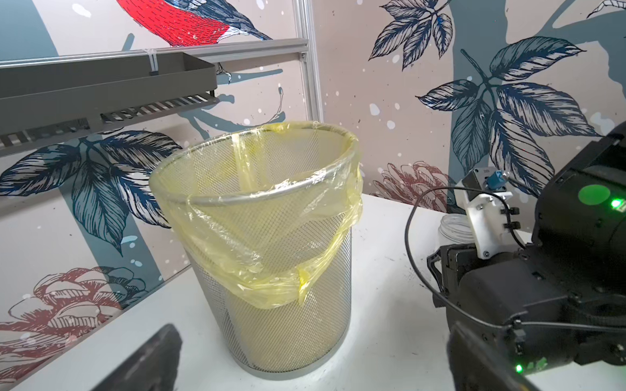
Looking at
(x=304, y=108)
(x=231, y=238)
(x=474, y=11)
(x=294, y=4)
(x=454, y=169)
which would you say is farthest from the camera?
(x=304, y=108)

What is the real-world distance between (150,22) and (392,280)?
66.4 cm

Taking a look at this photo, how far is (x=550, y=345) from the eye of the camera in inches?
7.20

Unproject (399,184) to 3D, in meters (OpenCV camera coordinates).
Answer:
(0.257, -0.034, 0.806)

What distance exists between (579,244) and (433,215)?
0.524 meters

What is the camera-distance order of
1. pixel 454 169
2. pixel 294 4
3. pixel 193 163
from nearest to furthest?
pixel 193 163 < pixel 454 169 < pixel 294 4

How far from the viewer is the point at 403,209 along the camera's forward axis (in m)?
0.729

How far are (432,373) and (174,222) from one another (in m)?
0.372

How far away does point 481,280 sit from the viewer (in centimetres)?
20.5

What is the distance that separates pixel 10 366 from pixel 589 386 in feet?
2.761

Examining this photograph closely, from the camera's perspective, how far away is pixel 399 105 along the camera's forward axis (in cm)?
69.2

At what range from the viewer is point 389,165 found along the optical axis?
0.797 meters

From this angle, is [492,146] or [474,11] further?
[492,146]

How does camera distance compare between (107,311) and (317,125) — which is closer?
(317,125)

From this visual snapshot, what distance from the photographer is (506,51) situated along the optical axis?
1.664 ft

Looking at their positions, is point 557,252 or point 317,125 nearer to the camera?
point 557,252

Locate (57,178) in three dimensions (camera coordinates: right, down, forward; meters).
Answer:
(-0.438, -0.028, 0.459)

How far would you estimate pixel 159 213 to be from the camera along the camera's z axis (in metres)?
0.600

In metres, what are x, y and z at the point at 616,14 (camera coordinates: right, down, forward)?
(0.469, -0.262, 0.406)

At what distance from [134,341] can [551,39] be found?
0.872 m

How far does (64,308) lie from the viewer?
497 mm

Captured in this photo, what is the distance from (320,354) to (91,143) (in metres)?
0.518

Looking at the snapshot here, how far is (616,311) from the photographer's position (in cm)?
17.3
